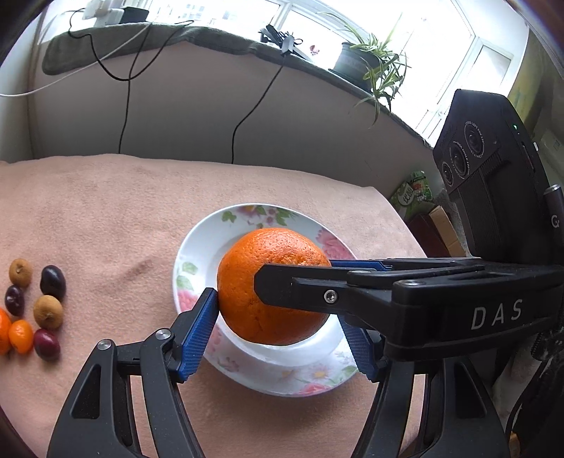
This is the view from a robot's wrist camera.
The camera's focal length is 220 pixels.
Q: distance between the point at <419, 162> and the point at <137, 253>? Roughly is fine. Use a full sentence. The 3D distance between the point at <419, 162> and the point at <137, 253> comes to 907 millimeters.
Q: distance between the point at <293, 243> and the point at <397, 185>? Roughly is fine. Use a full sentence. The 3D distance between the point at <293, 243> and the point at <397, 185> comes to 817 millimeters.
Q: distance between the point at <351, 118> and the point at <344, 82>? Roughly is fine. Use a full sentence. The 3D distance between the point at <351, 118> and the point at <344, 82> comes to 100 millimeters.
Find the depth of the point at <137, 253>. Roughly is fine. Use a full sentence. The distance between the lens and the point at <137, 253> is 160 millimeters.
Depth estimate for the point at <344, 82>, please. Roughly is fine. Use a full sentence. The distance from the camera to the point at <344, 82> comes out to 383 millimeters.
What's the camera depth reading for the point at <461, 187>? Roughly is fine. Use a full sentence. The depth of the point at <461, 187> is 96 millimeters.
What's the range from the camera to the point at <397, 185>? Roughly is fine. Use a full sentence. In camera coordinates, the point at <397, 185> has a depth of 759 millimeters.
What's the depth of the point at <293, 243> in this frame? Roughly is fine. Use a full sentence. The camera sees the point at <293, 243> at a depth of 120 millimeters.
